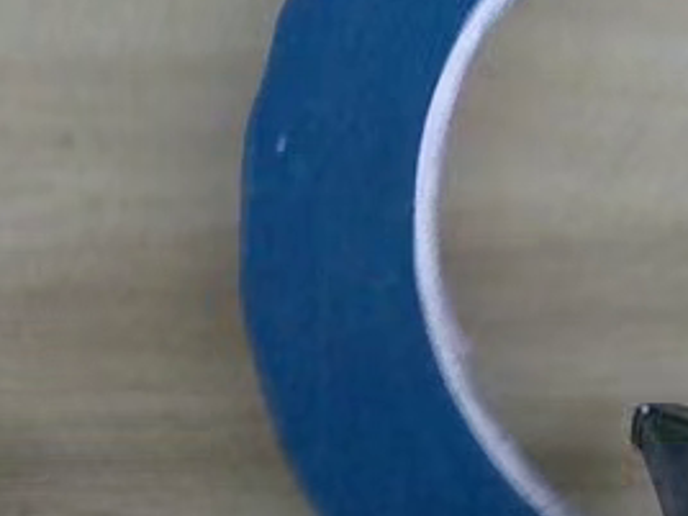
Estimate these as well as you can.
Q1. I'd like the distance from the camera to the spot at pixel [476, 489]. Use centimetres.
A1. 11 cm.

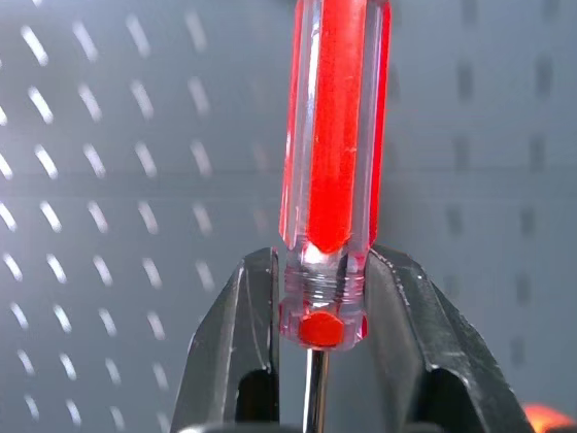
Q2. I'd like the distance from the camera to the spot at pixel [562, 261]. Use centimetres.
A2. 14 cm.

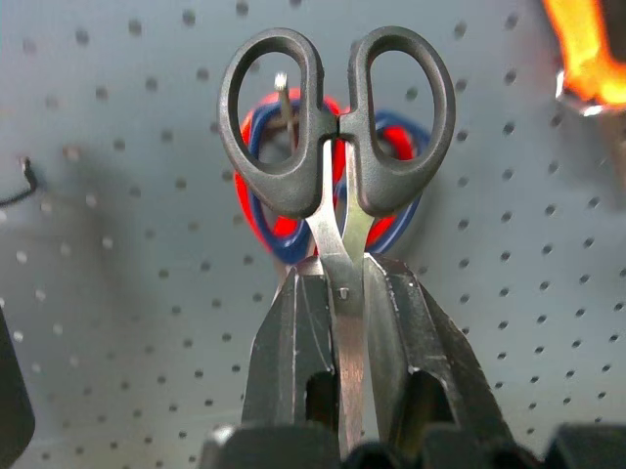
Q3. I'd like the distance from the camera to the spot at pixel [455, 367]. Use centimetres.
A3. 7 cm.

